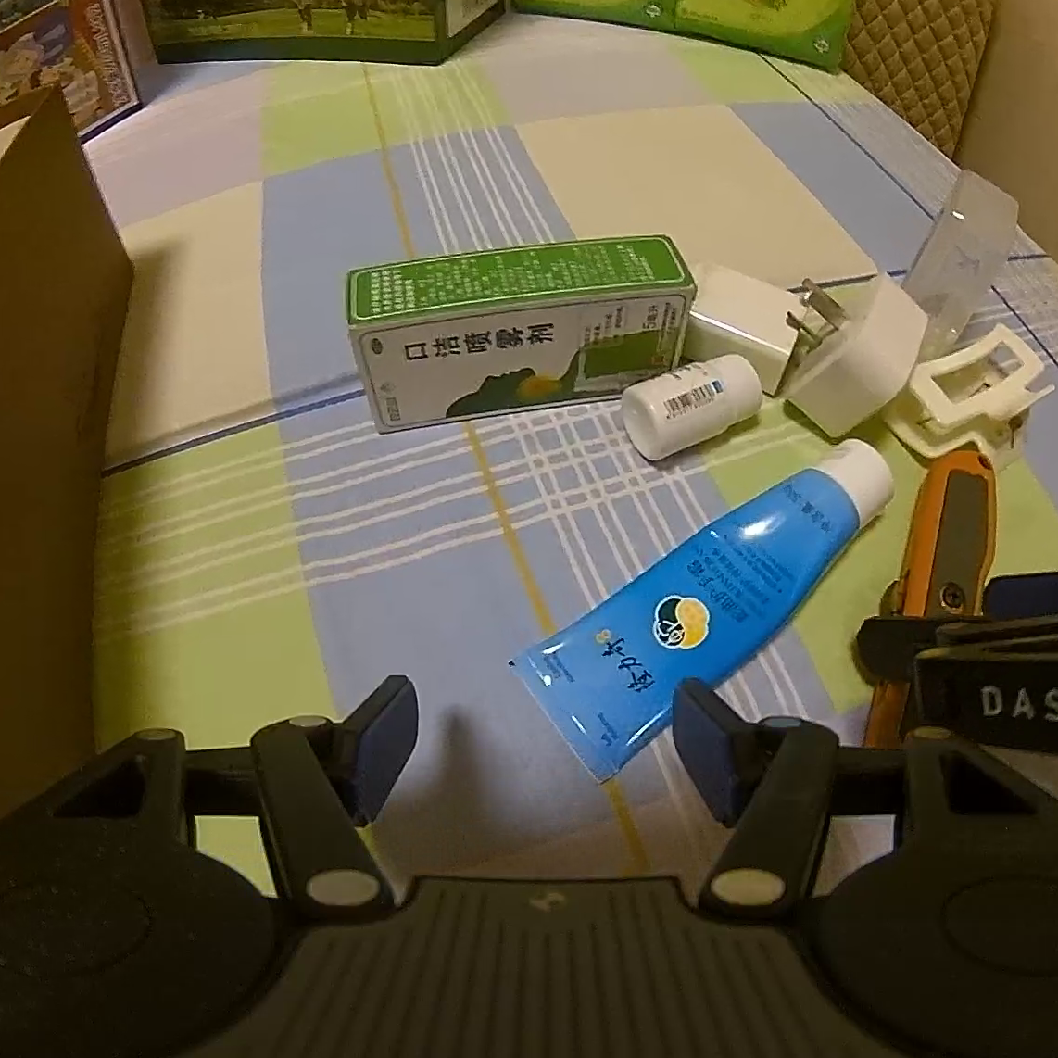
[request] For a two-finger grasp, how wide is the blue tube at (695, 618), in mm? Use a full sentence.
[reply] The real width of the blue tube at (695, 618) is roughly 41 mm.
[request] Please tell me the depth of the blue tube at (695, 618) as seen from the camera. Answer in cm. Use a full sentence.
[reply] Looking through the camera, the blue tube at (695, 618) is about 20.7 cm away.
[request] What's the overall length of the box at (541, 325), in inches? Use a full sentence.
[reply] At full length, the box at (541, 325) measures close to 4.4 in.
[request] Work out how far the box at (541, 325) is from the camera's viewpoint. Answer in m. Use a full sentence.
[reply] The distance between the lens and the box at (541, 325) is 0.220 m.
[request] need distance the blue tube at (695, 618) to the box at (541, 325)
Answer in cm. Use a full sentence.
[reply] Measured point to point, the blue tube at (695, 618) and the box at (541, 325) are 10.6 cm apart.
